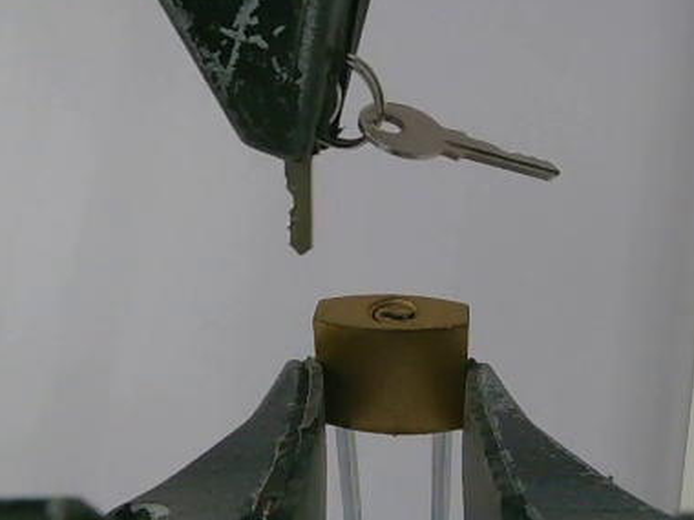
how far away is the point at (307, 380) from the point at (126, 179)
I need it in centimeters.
It's about 55.6 centimeters.
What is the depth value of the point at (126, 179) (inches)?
25.4 inches from the camera.
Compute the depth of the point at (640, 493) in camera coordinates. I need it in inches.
The point at (640, 493) sits about 24.7 inches away.
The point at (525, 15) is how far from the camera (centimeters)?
It's roughly 69.6 centimeters from the lens.
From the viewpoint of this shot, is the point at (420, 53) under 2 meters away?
Yes.
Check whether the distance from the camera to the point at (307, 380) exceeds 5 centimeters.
Yes.
